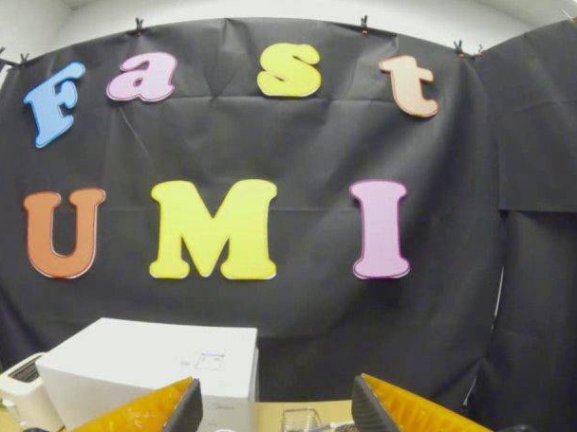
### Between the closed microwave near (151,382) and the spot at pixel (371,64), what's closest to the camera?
closed microwave near (151,382)

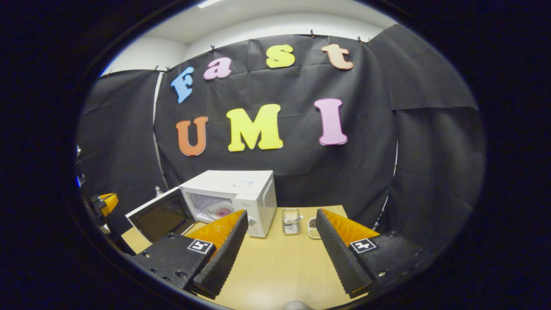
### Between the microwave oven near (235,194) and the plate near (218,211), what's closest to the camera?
microwave oven

